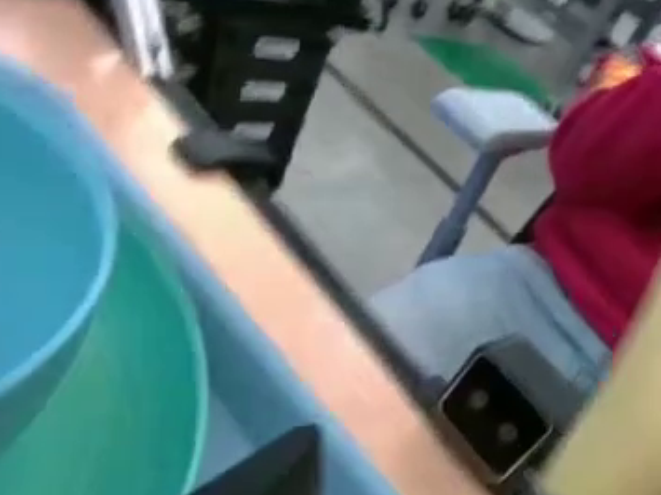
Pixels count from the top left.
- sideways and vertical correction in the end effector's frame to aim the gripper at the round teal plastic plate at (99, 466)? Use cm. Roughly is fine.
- left 10 cm / down 4 cm
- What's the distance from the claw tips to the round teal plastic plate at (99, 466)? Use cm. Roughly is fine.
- 12 cm
